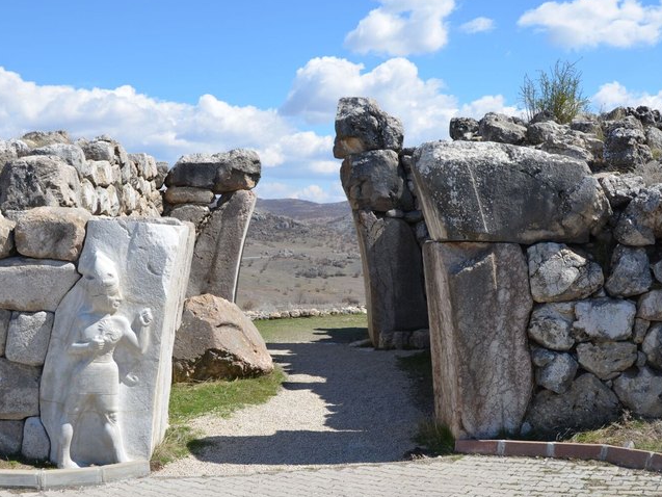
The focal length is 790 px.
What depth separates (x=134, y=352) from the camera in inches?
252

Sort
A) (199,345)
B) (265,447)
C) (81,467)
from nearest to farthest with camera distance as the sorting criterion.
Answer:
(81,467), (265,447), (199,345)

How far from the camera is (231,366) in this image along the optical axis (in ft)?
33.7

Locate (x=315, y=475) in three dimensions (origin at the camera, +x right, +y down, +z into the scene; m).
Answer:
(-0.12, 1.81, 6.33)

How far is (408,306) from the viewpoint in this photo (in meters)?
13.7

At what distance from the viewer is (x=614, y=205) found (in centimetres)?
714

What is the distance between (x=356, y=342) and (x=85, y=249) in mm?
8144

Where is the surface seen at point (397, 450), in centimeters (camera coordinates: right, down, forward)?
(63, 191, 747)

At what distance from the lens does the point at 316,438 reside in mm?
8020

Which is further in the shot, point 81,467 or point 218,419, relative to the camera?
point 218,419

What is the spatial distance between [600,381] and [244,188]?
8.60 m

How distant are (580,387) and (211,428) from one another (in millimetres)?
3754

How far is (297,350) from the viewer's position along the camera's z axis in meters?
13.4

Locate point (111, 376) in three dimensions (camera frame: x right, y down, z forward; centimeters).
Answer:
(-173, 101, 630)

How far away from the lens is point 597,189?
694cm

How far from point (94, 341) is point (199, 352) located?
3.95 m

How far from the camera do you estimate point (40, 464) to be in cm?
633

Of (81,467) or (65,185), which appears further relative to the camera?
(65,185)

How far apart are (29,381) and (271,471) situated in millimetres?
2112

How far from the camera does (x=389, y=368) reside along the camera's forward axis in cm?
1177

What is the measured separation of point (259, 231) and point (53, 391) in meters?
42.6

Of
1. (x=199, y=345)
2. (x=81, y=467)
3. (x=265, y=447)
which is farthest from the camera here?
(x=199, y=345)
